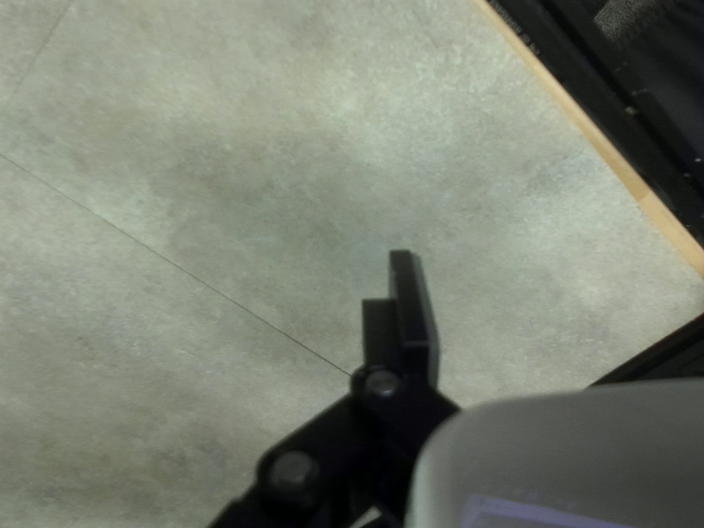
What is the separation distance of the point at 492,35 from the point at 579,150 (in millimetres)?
61

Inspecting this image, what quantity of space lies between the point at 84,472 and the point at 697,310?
35.4 cm

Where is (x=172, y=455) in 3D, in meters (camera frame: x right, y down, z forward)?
(-0.105, 0.113, 0.349)

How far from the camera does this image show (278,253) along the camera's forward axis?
0.869 feet

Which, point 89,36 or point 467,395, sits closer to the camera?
point 89,36

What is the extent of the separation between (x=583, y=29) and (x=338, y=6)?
3.54 inches

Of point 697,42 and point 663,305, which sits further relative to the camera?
point 697,42

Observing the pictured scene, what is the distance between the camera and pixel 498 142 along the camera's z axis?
0.233 metres

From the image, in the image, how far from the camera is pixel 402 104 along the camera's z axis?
225 mm

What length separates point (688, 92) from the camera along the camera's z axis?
918 mm

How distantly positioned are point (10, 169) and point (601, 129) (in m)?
0.241

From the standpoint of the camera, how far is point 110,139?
9.22 inches

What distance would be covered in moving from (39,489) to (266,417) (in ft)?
0.520

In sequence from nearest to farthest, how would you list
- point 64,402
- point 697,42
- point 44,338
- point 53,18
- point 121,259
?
point 53,18 → point 121,259 → point 44,338 → point 64,402 → point 697,42

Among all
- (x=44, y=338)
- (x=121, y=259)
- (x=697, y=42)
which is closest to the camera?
(x=121, y=259)

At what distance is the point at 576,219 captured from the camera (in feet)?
0.832

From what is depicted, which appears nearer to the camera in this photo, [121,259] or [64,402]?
[121,259]

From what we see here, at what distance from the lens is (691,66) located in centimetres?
92.7

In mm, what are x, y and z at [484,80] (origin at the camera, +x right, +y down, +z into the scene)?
(50, -69, 219)

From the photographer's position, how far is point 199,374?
0.310 m

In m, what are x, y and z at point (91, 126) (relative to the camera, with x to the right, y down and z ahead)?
(-0.101, -0.054, 0.231)

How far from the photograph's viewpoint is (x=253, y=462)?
352mm

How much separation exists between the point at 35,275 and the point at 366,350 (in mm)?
211
